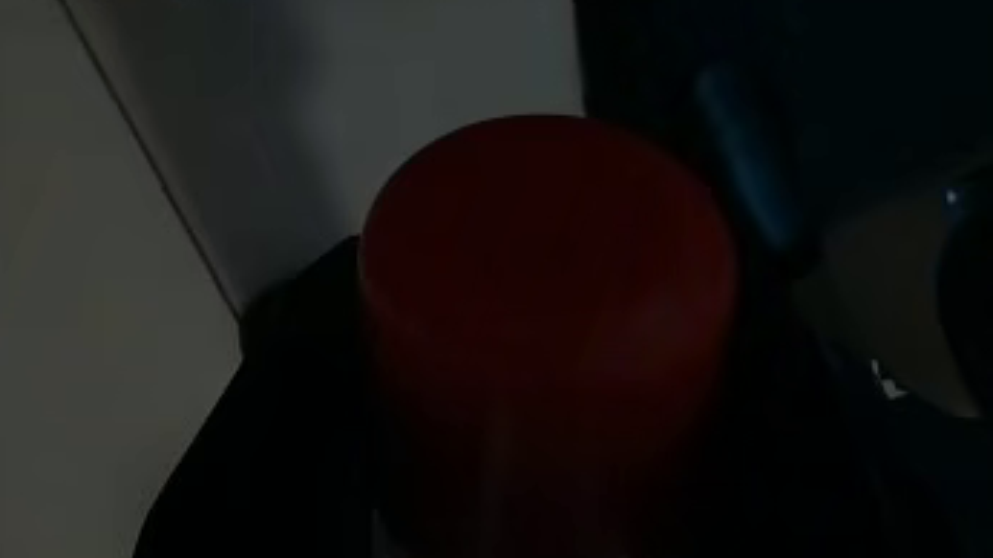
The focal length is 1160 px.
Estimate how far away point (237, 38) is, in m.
0.642
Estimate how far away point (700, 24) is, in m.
0.636
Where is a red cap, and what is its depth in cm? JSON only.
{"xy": [545, 263], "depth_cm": 7.1}
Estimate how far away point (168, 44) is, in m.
0.638
